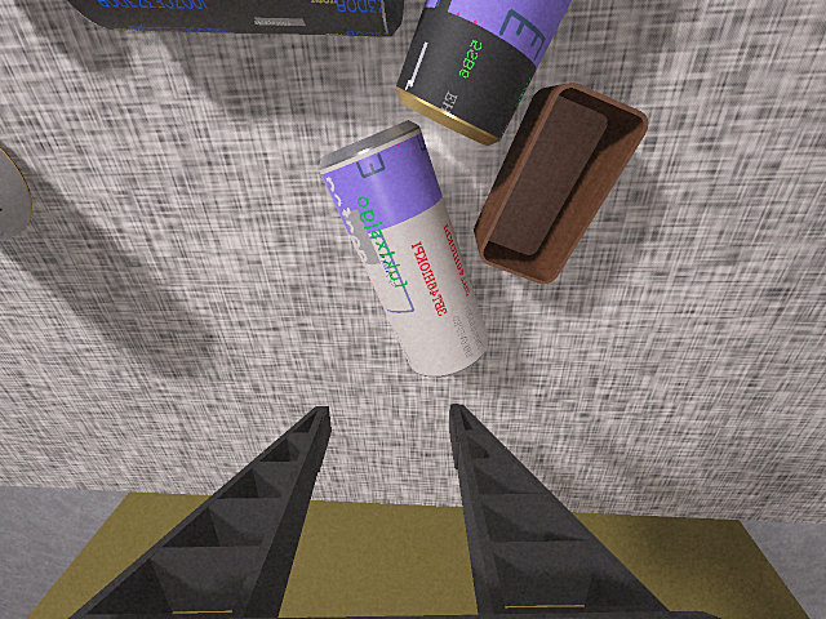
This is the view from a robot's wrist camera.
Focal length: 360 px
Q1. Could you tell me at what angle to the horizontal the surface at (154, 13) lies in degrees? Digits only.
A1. 61

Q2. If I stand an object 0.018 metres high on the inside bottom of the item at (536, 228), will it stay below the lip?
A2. Yep

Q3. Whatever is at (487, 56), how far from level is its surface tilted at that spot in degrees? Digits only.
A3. 9

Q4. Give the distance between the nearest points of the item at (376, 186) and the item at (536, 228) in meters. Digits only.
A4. 0.009

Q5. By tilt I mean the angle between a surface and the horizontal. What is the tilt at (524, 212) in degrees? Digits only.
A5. 0

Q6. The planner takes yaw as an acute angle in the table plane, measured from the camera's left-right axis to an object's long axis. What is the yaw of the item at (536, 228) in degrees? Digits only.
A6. 71

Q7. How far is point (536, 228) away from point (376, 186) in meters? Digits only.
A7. 0.105

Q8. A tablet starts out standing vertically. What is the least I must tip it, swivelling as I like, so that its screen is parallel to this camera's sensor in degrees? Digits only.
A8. 60

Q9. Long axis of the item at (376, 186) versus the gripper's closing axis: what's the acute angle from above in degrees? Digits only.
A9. 70

